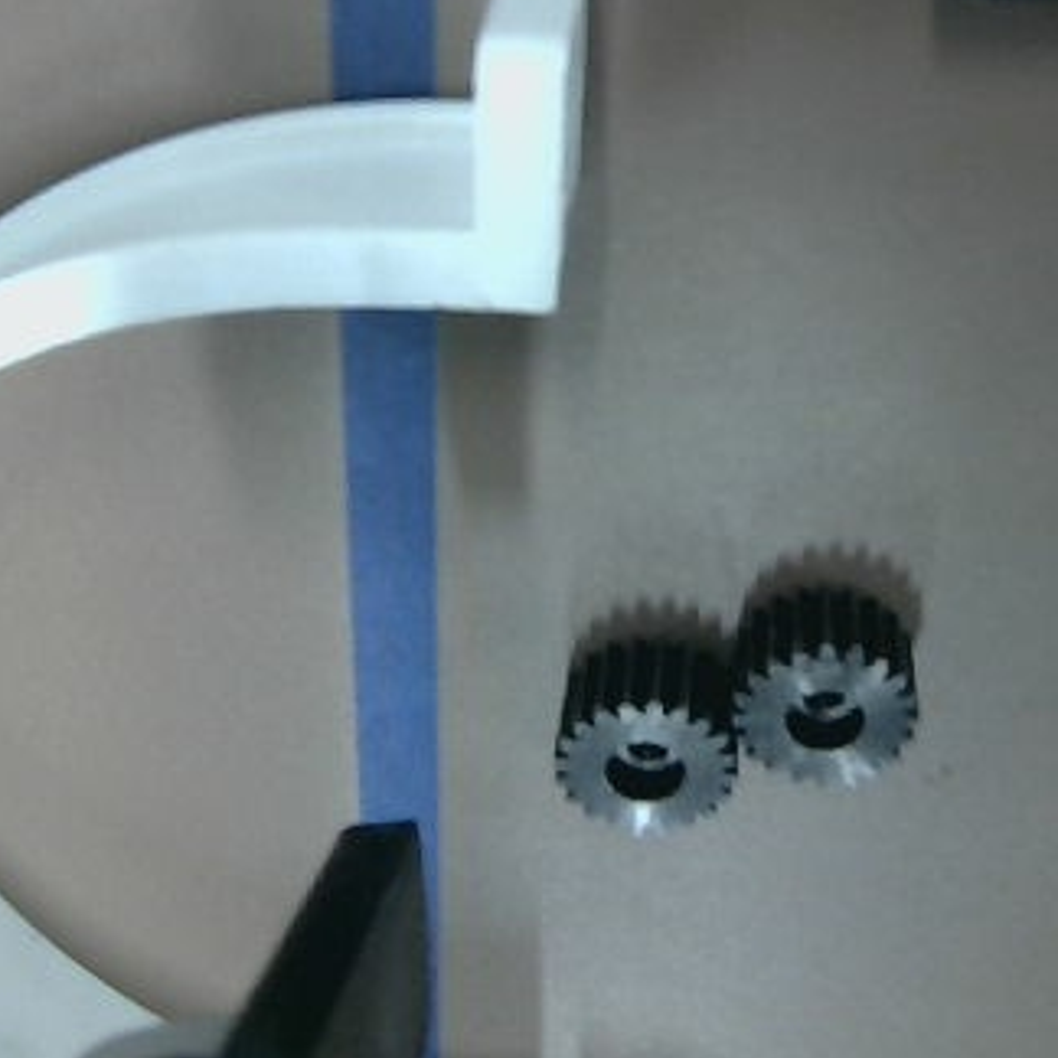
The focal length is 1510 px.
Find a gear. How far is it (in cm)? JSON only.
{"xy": [827, 684], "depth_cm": 17.3}
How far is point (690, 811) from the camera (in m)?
0.177
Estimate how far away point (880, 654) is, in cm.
17.2
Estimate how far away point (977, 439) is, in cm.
16.6
